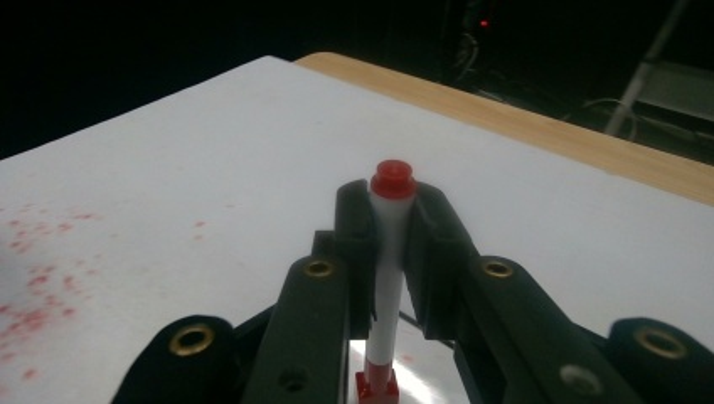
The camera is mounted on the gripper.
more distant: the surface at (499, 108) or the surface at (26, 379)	The surface at (499, 108)
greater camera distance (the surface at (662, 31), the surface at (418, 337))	The surface at (662, 31)
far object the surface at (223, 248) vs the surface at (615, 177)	The surface at (615, 177)
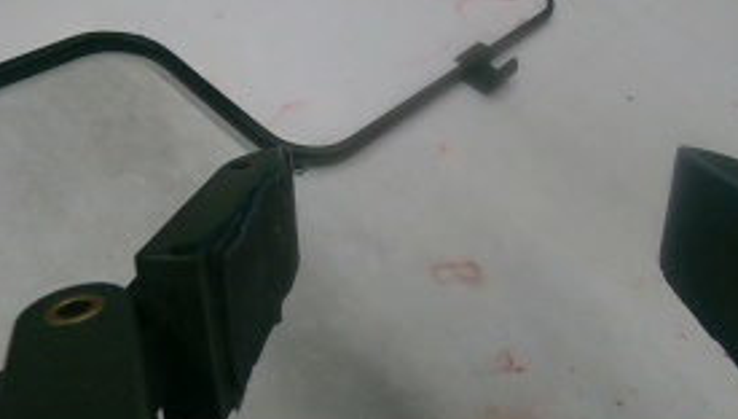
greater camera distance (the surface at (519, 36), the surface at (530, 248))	The surface at (519, 36)
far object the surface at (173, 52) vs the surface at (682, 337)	The surface at (173, 52)
